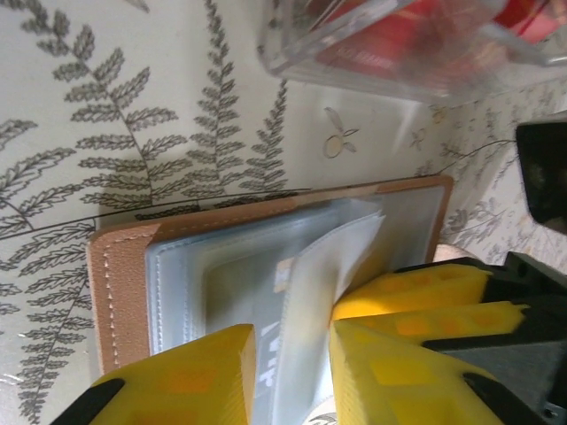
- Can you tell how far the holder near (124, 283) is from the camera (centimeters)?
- 8.4 centimeters
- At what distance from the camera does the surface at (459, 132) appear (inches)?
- 6.6 inches
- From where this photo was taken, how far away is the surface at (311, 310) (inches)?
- 5.3 inches
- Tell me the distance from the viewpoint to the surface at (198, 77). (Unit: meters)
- 0.081 meters
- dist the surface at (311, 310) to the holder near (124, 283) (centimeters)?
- 7.3 centimeters
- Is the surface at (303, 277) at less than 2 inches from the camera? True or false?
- False
